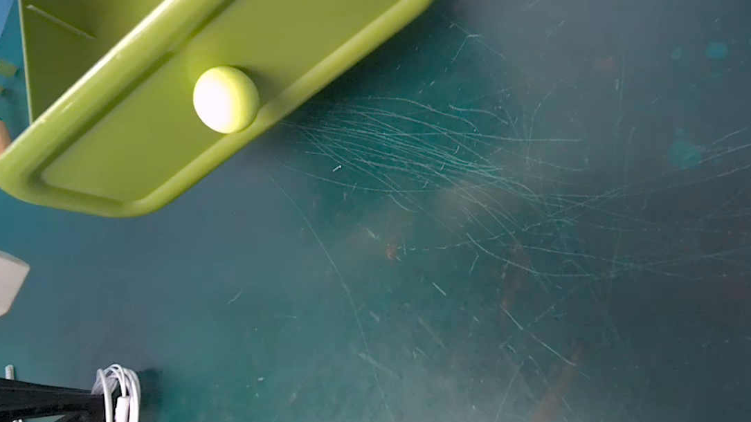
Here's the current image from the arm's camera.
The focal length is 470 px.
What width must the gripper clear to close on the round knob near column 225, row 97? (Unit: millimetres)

24 millimetres.

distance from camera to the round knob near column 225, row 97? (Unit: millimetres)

179 millimetres.

